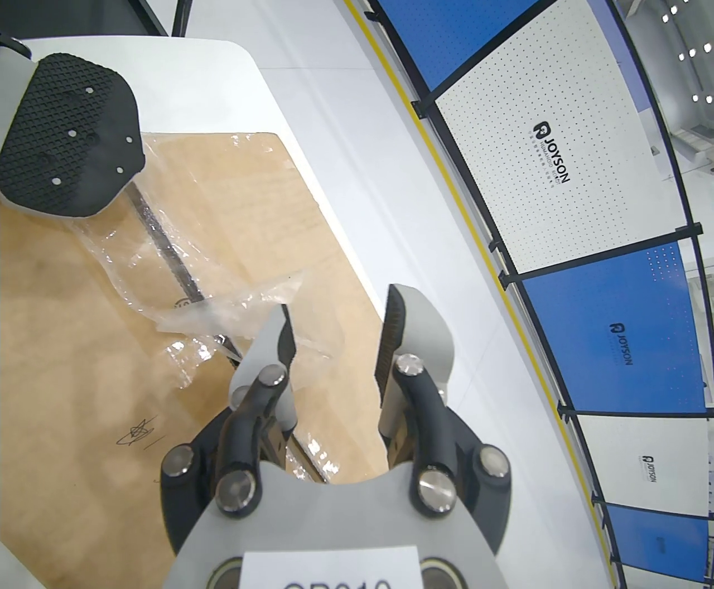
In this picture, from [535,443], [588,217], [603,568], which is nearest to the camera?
[588,217]

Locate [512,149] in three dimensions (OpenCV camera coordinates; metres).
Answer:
(1.098, -0.973, 1.680)

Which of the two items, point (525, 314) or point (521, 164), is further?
point (525, 314)

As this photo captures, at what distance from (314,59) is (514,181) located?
1.454 metres

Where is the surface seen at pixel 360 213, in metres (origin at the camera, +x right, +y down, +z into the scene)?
(0.072, -0.404, 1.304)

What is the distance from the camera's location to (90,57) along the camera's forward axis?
0.893 feet

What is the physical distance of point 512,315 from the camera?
79.51 inches

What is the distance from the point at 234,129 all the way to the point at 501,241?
2.133 meters

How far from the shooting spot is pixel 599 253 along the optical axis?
163.7 cm

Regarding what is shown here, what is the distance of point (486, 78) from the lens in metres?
1.567

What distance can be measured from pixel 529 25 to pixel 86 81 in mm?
2200

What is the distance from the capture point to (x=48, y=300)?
0.113 metres

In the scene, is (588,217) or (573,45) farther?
(588,217)

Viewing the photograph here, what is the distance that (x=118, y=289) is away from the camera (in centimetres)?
12.0

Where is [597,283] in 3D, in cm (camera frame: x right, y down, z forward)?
(170.7, -10.3, 172.0)

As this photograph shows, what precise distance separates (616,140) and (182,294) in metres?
2.170

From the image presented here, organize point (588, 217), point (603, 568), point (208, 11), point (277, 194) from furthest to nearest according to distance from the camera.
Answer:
point (603, 568), point (588, 217), point (208, 11), point (277, 194)

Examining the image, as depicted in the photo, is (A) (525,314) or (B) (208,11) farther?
(A) (525,314)

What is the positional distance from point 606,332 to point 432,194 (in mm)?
1601

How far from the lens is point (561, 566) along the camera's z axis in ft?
6.205

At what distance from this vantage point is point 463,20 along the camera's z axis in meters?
1.438

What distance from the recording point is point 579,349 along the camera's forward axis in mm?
2001

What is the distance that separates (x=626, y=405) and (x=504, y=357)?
3.852 feet
